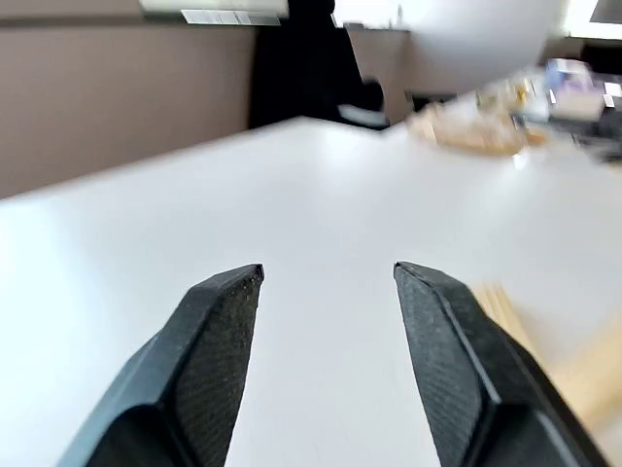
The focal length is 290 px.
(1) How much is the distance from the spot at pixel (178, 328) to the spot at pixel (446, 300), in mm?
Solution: 59 mm.
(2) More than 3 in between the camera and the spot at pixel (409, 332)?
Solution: Yep.
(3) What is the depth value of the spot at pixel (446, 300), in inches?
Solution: 3 in.
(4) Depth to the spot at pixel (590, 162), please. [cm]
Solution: 48 cm.
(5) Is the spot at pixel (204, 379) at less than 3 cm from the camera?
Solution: Nope.
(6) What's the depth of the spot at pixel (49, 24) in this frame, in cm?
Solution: 73 cm.
